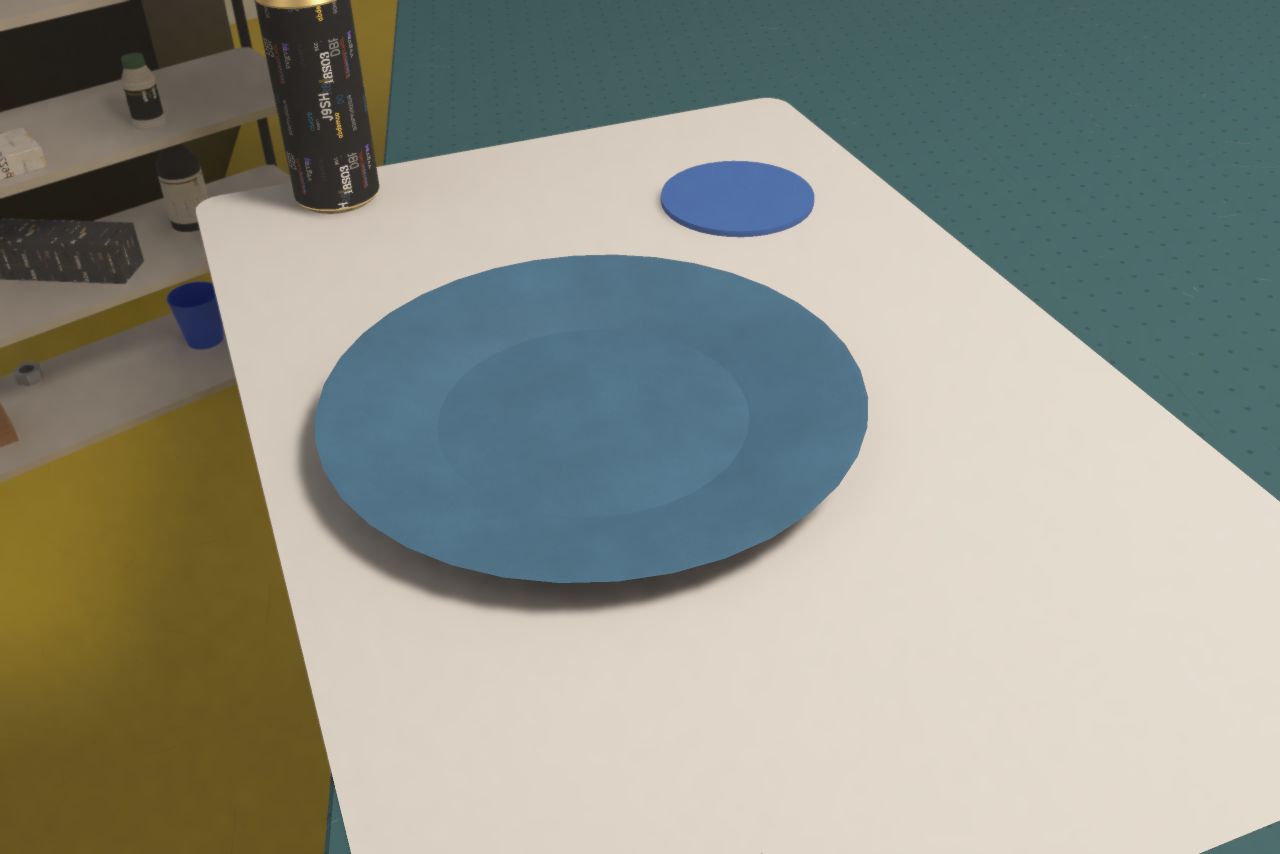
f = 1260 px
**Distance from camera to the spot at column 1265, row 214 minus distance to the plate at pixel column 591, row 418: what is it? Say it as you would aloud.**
One hundred fifty-eight millimetres.

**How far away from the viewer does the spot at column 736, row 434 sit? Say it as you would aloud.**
Five hundred ninety-one millimetres.

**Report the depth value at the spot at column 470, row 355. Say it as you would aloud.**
Six hundred forty-four millimetres.

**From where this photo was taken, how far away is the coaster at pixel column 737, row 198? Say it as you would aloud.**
Seven hundred eighty millimetres.

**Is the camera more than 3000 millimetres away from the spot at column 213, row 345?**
No.

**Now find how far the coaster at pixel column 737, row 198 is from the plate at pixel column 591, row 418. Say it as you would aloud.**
Two hundred forty millimetres.

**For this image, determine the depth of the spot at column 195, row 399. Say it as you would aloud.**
Two thousand fifty-eight millimetres.

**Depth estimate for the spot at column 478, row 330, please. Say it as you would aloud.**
Six hundred fifty-six millimetres.

